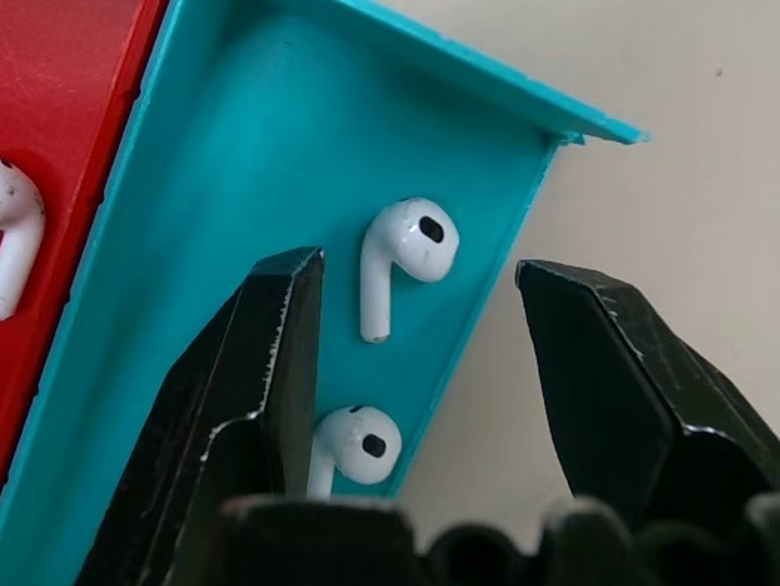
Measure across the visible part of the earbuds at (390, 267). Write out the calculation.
True span: about 2.4 cm
Endpoints: (359, 302), (442, 211)
Span in the image = sqrt((442 - 359)^2 + (302 - 211)^2) = 123 px
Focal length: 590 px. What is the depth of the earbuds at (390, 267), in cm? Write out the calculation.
Distance = focal length * true span / span in the image = 590 * 2.4 / 123 = 11.5 cm
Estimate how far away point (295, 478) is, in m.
0.07
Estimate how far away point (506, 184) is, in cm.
11.7
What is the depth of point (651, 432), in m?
0.06
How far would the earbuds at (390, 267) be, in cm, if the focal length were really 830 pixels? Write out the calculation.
Distance = focal length * true span / span in the image = 830 * 2.4 / 123 = 16.2 cm
